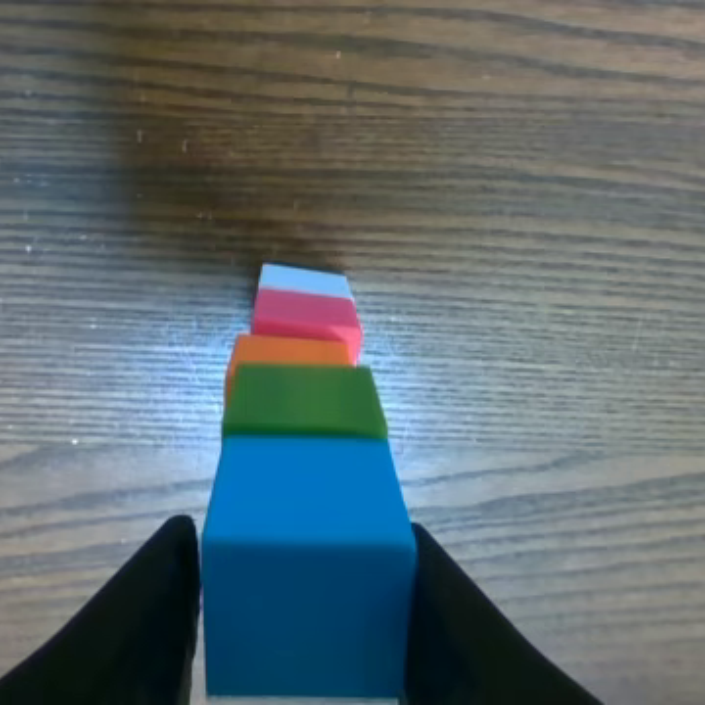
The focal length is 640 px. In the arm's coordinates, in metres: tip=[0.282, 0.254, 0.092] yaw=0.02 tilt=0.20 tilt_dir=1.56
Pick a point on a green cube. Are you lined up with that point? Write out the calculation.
Green cube: at (296, 400)
Where the gripper would land: (292, 556)
Offset right in the picture ≈ -0.001 m
Offset up in the picture ≈ 0.020 m
Picture right, in the arm's axes = (cos(yaw), sin(yaw)) = (cos(0.02), sin(0.02)) = (1.000, 0.020)
Picture up, in the arm's axes = (-sin(yaw), cos(yaw)) = (-0.020, 1.000)
Move = offset right × picture right + offset up × picture up = -0.001 × (1.000, 0.020) + 0.020 × (-0.020, 1.000) = (-0.001, 0.020) m
Target = tip + move = (0.282, 0.254) + (-0.001, 0.020) = (0.281, 0.274) m
Distance to move = √((-0.001)² + 0.020²) = 0.02002 m
Lined up (within 0.02 m)? 0.02002 ≥ 0.02, so no
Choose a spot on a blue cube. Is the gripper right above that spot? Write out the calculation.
Blue cube: at (308, 541)
Where the gripper would land: (292, 556)
Offset right in the picture ≈ 0.001 m
Offset up in the picture ≈ 0.015 m
Picture right, in the arm's axes = (cos(yaw), sin(yaw)) = (cos(0.02), sin(0.02)) = (1.000, 0.020)
Picture up, in the arm's axes = (-sin(yaw), cos(yaw)) = (-0.020, 1.000)
Move = offset right × picture right + offset up × picture up = 0.001 × (1.000, 0.020) + 0.015 × (-0.020, 1.000) = (0.001, 0.015) m
Target = tip + move = (0.282, 0.254) + (0.001, 0.015) = (0.283, 0.269) m
Distance to move = √(0.001² + 0.015²) = 0.015 m
Lined up (within 0.02 m)? 0.015 < 0.02, so yes
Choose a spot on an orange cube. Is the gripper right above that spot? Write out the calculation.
Orange cube: at (257, 349)
Where the gripper would land: (292, 556)
Offset right in the picture ≈ -0.009 m
Offset up in the picture ≈ 0.021 m
Picture right, in the arm's axes = (cos(yaw), sin(yaw)) = (cos(0.02), sin(0.02)) = (1.000, 0.020)
Picture up, in the arm's axes = (-sin(yaw), cos(yaw)) = (-0.020, 1.000)
Move = offset right × picture right + offset up × picture up = -0.009 × (1.000, 0.020) + 0.021 × (-0.020, 1.000) = (-0.009, 0.021) m
Target = tip + move = (0.282, 0.254) + (-0.009, 0.021) = (0.273, 0.275) m
Distance to move = √((-0.009)² + 0.021²) = 0.023 m
Lined up (within 0.02 m)? 0.023 ≥ 0.02, so no
